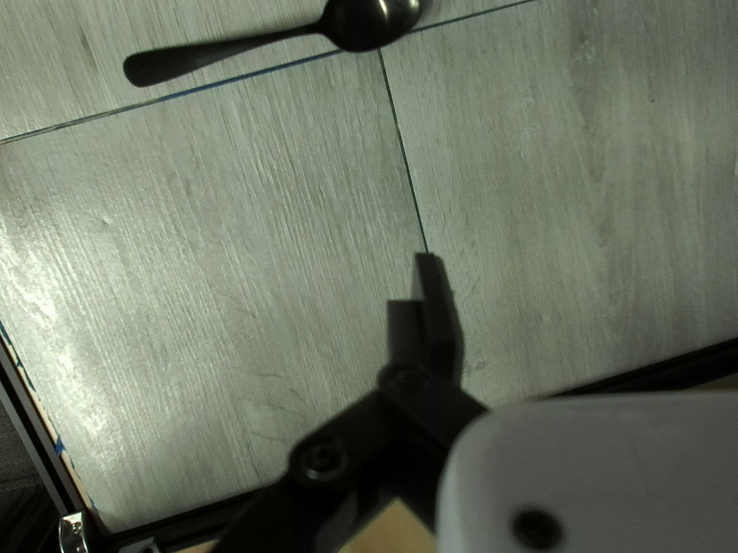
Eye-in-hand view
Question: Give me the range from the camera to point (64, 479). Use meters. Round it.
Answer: 0.43 meters.

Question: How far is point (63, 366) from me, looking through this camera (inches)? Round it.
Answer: 16 inches.

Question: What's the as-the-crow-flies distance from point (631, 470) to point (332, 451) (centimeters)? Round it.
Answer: 5 centimeters.

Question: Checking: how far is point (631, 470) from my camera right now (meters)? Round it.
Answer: 0.07 meters.

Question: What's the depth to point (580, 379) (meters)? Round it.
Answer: 0.46 meters.

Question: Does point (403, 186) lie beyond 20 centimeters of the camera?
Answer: Yep.

